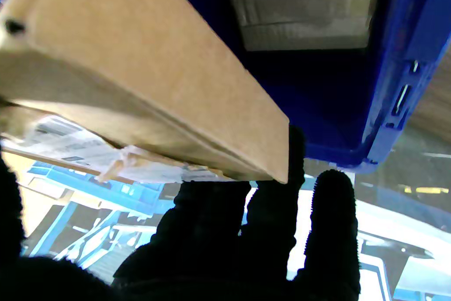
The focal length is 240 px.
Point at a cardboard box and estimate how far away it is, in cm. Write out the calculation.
Location: (293, 19)
Edge pixels: (237, 19), (371, 19)
Size in the image = 371 − 237 = 134 px
True size ≈ 12.2 cm
Distance = focal length × true size / size in the image = 240 × 12.2 / 134 = 21.9 cm
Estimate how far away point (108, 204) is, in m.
0.32
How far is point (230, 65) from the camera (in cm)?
7.6
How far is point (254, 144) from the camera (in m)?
0.08
